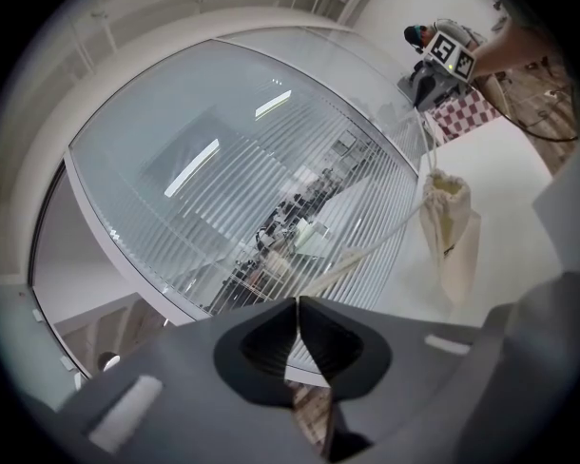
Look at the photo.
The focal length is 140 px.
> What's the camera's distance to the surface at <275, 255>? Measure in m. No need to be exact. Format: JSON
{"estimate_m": 0.41}
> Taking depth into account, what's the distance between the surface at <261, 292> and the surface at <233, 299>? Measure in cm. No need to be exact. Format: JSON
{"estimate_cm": 8}
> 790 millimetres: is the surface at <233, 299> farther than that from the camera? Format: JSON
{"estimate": false}
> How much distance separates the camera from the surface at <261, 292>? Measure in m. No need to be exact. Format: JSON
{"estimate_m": 0.38}
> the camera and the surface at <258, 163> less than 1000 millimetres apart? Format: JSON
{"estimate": true}
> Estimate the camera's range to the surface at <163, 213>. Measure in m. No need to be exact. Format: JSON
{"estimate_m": 0.33}
